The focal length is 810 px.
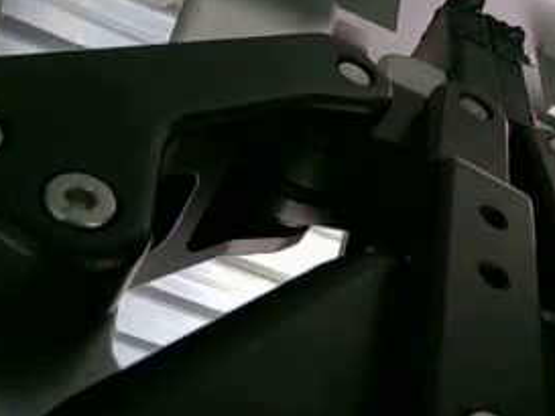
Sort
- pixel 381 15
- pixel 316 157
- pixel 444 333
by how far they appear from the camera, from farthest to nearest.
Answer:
pixel 381 15 → pixel 316 157 → pixel 444 333

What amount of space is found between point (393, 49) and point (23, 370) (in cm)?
25.6

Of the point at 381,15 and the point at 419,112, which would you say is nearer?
the point at 419,112

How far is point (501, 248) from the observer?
0.087 metres

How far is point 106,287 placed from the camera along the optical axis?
7.6 cm

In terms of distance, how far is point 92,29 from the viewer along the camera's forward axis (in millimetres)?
338

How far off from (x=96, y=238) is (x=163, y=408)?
0.67 inches

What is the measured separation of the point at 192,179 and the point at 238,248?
0.047 feet

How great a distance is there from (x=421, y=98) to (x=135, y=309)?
33.5 centimetres

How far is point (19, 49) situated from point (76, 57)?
0.275m

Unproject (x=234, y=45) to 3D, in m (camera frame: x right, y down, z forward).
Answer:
(-0.006, -0.022, 0.107)

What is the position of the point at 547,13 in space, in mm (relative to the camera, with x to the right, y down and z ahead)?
(101, -73, 288)

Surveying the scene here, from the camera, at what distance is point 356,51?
11.8 cm

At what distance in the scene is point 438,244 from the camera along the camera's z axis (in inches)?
3.31

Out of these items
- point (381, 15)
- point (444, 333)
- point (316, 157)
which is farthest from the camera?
point (381, 15)

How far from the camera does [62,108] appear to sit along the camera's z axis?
0.282ft

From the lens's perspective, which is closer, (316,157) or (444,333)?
(444,333)

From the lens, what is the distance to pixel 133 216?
3.06 inches

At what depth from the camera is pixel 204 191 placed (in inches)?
4.10

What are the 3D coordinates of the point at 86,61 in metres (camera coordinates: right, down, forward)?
(-0.021, -0.017, 0.093)

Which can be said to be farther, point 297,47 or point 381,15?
point 381,15

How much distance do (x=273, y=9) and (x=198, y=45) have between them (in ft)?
0.186

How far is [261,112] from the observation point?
0.099m
